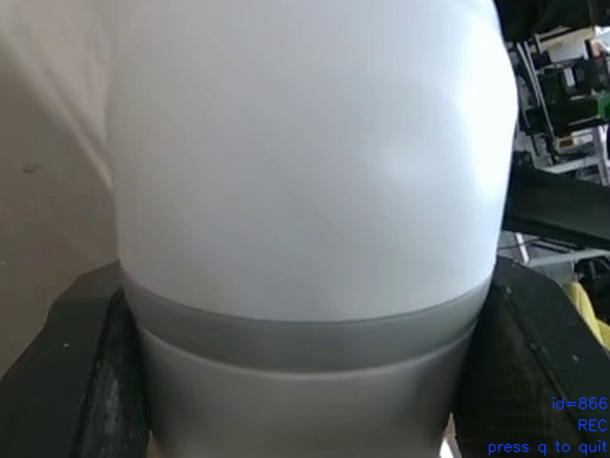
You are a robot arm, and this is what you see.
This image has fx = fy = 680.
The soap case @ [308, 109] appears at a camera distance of 6 centimeters.
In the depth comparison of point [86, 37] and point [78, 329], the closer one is point [78, 329].
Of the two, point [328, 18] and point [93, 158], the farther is point [93, 158].
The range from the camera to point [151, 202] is 7 centimeters.
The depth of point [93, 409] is 6 centimeters.
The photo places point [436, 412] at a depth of 8 centimeters.
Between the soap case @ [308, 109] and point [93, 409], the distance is 4 centimeters.
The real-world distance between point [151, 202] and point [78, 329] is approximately 2 centimeters.
